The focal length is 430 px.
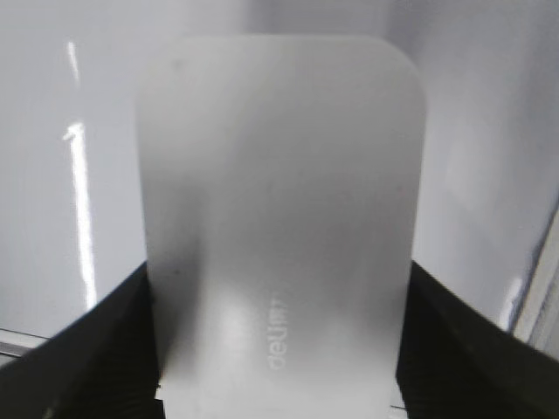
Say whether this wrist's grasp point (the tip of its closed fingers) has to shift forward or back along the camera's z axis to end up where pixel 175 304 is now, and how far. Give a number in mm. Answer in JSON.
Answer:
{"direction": "back", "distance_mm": 19}

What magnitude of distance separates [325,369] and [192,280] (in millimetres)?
41

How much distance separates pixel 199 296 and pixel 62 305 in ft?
0.670

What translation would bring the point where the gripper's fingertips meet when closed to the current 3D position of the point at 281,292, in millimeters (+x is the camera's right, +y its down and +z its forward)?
(1, -2, -20)

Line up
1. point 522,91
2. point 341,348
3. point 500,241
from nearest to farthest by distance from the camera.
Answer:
point 341,348 < point 522,91 < point 500,241

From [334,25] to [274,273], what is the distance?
0.126 m

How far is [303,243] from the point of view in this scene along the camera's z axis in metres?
0.097

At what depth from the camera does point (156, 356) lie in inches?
4.08

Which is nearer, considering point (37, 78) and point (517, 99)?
point (517, 99)

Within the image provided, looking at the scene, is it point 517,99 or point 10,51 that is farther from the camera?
point 10,51

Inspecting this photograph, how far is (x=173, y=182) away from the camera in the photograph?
0.094 meters

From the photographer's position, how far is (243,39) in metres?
0.087

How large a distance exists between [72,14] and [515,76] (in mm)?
198

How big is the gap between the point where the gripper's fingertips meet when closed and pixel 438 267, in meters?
0.124

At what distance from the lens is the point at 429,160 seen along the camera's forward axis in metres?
0.197

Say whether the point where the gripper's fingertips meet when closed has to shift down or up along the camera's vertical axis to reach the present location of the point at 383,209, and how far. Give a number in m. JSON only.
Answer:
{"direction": "up", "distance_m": 0.022}

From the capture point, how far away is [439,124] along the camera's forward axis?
190 mm

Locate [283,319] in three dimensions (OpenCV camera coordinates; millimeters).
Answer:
(0, 31, 104)

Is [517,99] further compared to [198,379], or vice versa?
[517,99]

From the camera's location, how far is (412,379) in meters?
0.098

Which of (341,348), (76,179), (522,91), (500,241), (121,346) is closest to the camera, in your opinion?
(121,346)

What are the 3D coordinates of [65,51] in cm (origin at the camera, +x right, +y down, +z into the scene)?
(-10.3, -6.8, 20.7)

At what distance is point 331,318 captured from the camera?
0.104 meters

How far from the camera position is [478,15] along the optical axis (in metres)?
0.174

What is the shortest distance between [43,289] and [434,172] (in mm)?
234

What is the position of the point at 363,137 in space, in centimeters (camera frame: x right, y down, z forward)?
(1.7, -1.2, 9.1)
